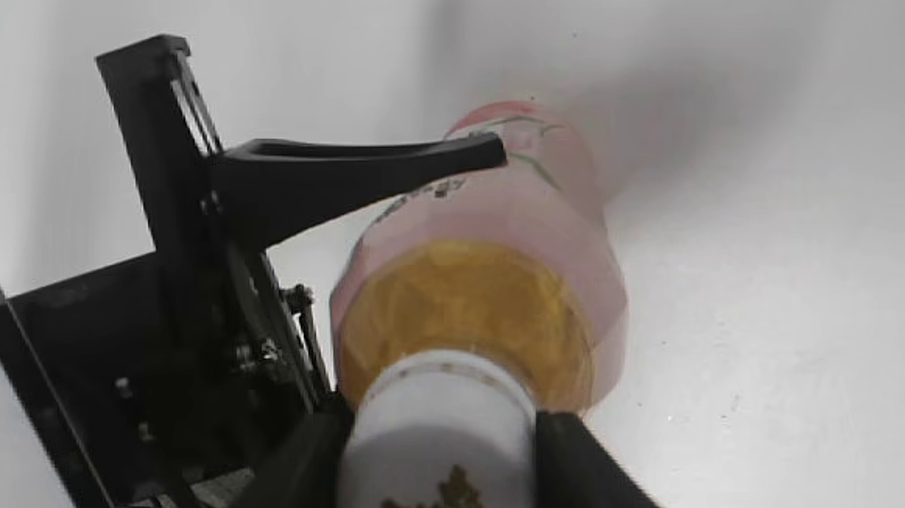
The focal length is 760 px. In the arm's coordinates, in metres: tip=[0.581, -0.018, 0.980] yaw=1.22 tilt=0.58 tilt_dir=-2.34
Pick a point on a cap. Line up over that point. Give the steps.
Cap: pixel (438, 469)
Going straight down, the gripper lands at: (440, 471)
Gap right in the image ≈ 0.006 m
Gap up in the image ≈ 0.005 m
Image right, in the arm's axes = (cos(yaw), sin(yaw)) = (cos(1.22), sin(1.22)) = (0.344, 0.939)
Image up, in the arm's axes = (-sin(yaw), cos(yaw)) = (-0.939, 0.344)
Move = gap right · image right + gap up · image up = 0.006 · (0.344, 0.939) + 0.005 · (-0.939, 0.344) = (-0.003, 0.007) m
New position = tip + move = (0.581, -0.018) + (-0.003, 0.007) = (0.578, -0.011) m
Length of the move = √((-0.003)² + 0.007²) = 0.008 m
Lined up already (within 0.02 m)? 0.008 < 0.02, so yes
